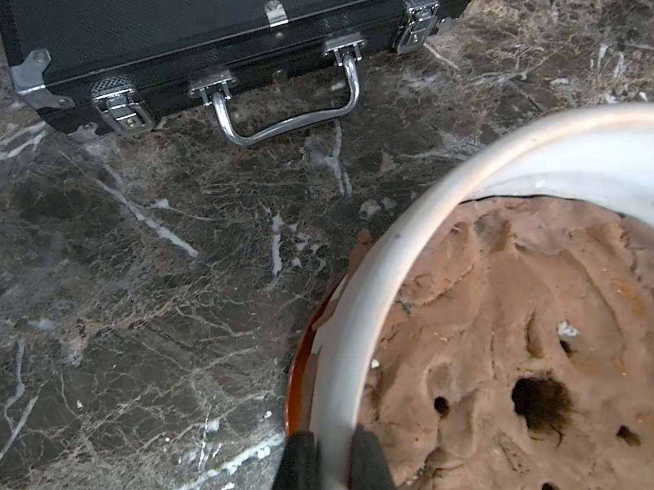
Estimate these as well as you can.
Q1. How far forward until the jaws are level with the black case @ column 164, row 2? No need to be exact.
A1. 20 cm

Q2. How far sideways must you move the gripper to be aligned with the lumpy brown fill? No need to be exact.
A2. 5 cm to the right

Q3. Find the gripper displacement, left-right and up-down in the camera view, that aligns it with the black case. No need to be exact.
A3. 10 cm to the left; 10 cm up

Q4. remaining gripper advance to the lumpy brown fill? No need to be exact.
A4. 3 cm

